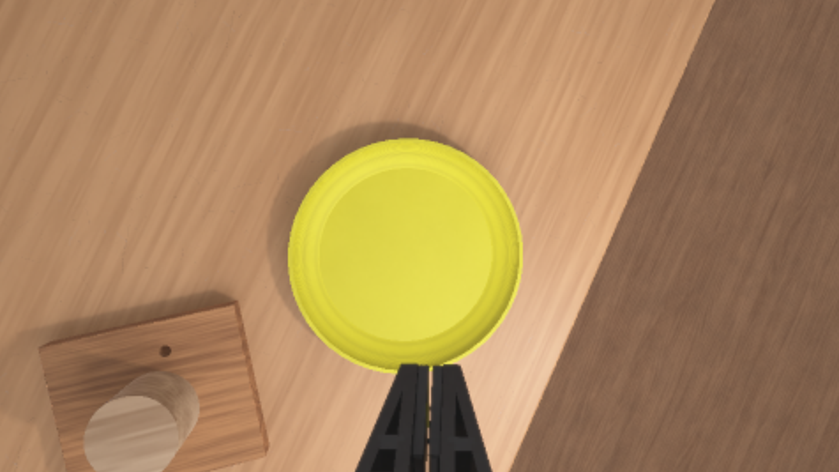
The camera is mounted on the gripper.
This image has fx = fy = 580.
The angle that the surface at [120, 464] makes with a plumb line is 90 degrees.
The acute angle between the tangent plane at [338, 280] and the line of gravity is 90 degrees.
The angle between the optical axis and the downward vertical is 8 degrees.
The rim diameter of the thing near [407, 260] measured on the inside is 15.3 cm.
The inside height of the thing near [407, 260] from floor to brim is 1.4 cm.
